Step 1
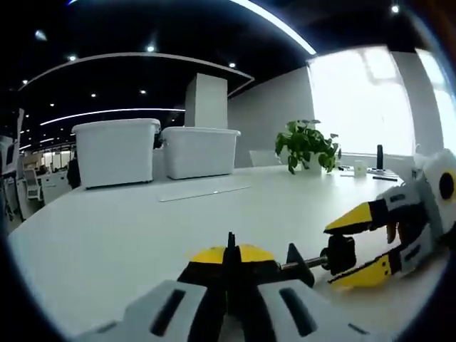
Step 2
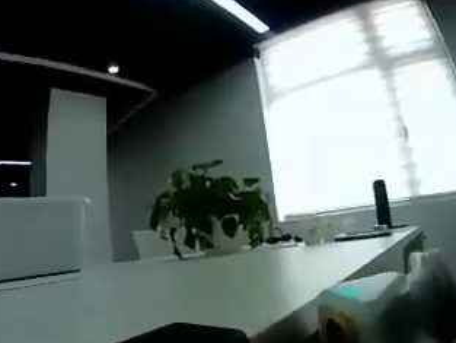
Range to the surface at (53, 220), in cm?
Roughly 84.2 centimetres
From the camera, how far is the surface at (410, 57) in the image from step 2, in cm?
Roughly 211.3 centimetres
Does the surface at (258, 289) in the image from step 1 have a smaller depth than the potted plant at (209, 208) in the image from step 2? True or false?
True
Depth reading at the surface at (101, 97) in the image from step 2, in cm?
Roughly 343.2 centimetres
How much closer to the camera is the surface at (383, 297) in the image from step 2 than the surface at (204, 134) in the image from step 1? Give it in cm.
55.8 centimetres
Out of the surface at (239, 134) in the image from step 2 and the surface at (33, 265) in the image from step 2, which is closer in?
The surface at (33, 265) in the image from step 2
